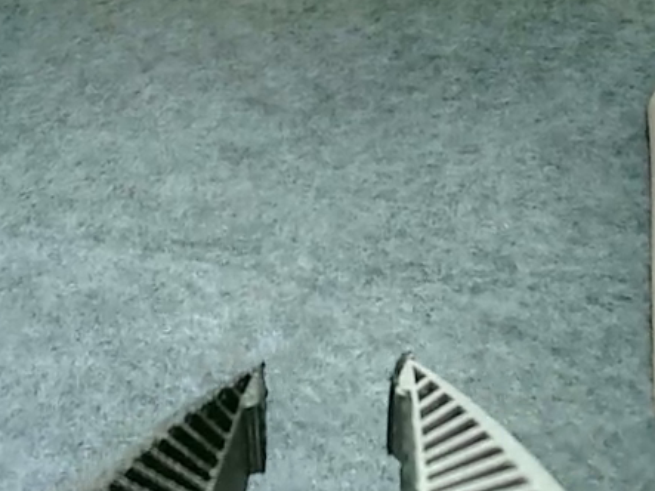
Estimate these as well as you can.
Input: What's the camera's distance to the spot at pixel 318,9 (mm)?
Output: The spot at pixel 318,9 sits about 311 mm away.
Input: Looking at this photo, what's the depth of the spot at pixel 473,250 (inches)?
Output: I'd estimate 8.7 in.
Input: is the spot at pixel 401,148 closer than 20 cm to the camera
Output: No
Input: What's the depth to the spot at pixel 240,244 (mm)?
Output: The spot at pixel 240,244 sits about 236 mm away.
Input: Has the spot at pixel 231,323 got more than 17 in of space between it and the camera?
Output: No
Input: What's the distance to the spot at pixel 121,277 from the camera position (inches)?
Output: The spot at pixel 121,277 sits about 9.3 in away.
